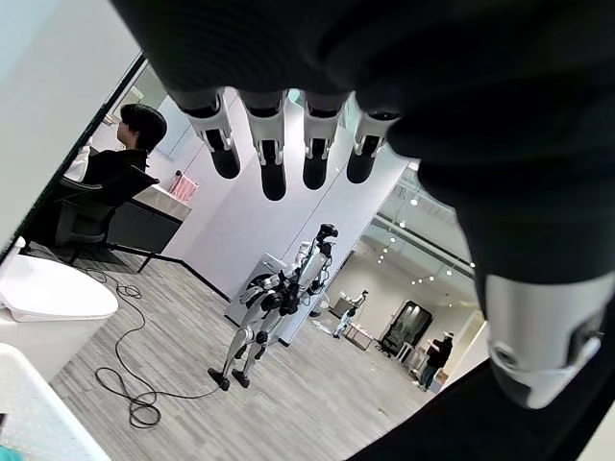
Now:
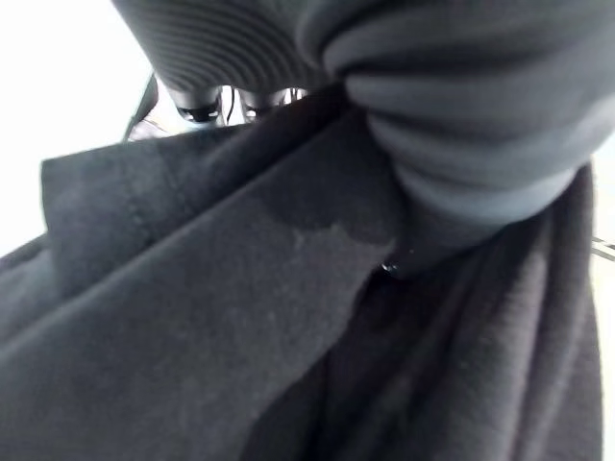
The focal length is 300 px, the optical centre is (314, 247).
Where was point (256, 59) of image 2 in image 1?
on the gripper
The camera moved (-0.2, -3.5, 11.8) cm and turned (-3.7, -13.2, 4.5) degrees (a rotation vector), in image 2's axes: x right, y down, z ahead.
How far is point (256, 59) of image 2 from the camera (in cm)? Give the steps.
Match in image 1: it moves with the camera, so can't triangulate
Estimated depth: about 7.2 cm
